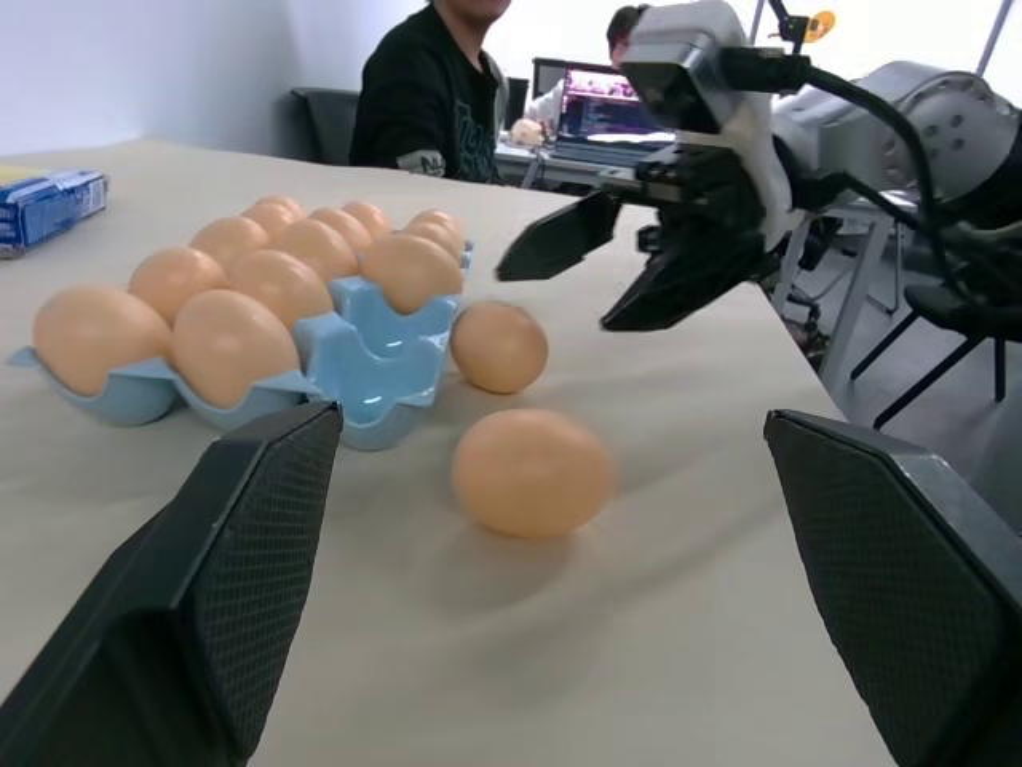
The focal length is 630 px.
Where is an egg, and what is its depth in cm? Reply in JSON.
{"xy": [93, 328], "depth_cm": 21.2}
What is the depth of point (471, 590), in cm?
17.5
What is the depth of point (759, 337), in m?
0.378
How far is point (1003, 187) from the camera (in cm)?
29.7
